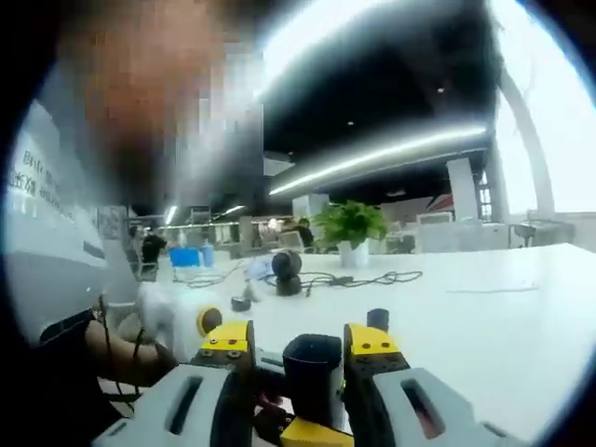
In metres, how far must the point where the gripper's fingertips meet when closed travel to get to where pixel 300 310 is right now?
0.360

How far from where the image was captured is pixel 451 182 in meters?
3.732

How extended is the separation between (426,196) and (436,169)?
0.771 metres

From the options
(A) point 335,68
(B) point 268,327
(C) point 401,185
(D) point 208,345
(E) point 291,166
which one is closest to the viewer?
(D) point 208,345

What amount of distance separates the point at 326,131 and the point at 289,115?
0.772 m

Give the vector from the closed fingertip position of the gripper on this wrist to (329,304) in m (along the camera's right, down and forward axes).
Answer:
(0.047, 0.135, 0.356)

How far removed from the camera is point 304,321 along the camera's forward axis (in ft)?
1.291

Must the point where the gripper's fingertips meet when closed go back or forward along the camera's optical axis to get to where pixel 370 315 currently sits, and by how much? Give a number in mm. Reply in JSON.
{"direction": "forward", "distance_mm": 94}

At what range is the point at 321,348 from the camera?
9.3 cm

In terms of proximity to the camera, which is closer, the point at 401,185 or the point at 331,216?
the point at 331,216

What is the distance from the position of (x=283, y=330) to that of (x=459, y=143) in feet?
15.836

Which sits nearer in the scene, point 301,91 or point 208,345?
point 208,345

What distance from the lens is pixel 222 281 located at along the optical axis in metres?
0.800

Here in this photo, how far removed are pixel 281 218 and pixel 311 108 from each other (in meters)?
3.204

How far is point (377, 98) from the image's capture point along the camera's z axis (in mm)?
2176

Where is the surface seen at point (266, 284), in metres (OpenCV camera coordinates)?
(-0.152, 0.206, 0.722)

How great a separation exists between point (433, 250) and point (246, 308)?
1.296 m

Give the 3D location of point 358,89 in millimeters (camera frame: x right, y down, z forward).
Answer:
(682, -1837, 2036)

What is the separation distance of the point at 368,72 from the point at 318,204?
11.389 feet

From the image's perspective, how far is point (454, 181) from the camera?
3.678 m

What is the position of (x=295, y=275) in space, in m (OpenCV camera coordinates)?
(-0.034, 0.139, 0.600)

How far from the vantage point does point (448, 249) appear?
1.118 m

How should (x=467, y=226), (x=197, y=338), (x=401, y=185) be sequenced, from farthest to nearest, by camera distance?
(x=401, y=185)
(x=467, y=226)
(x=197, y=338)

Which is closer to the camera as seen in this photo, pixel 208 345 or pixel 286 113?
pixel 208 345

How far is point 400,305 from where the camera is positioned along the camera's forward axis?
398mm

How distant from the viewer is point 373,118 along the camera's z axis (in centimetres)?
267.7

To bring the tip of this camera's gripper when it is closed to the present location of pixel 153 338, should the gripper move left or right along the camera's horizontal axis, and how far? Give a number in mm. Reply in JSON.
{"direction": "left", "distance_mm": 141}
